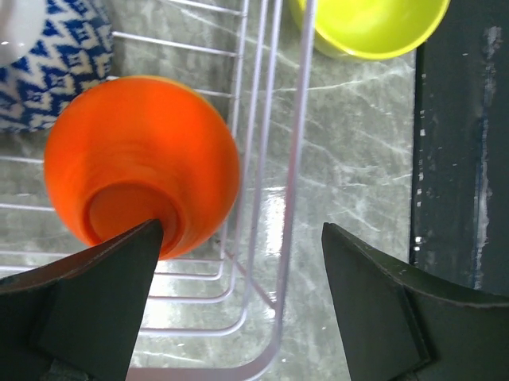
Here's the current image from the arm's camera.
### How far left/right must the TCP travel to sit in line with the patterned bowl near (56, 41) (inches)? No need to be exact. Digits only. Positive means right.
-4

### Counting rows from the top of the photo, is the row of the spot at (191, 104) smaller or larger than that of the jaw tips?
smaller

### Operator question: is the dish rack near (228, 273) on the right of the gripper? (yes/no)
no

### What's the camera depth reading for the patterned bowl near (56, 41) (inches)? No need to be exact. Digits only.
6

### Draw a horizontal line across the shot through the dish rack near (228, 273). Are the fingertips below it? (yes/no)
no

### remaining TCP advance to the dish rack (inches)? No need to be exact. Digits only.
1

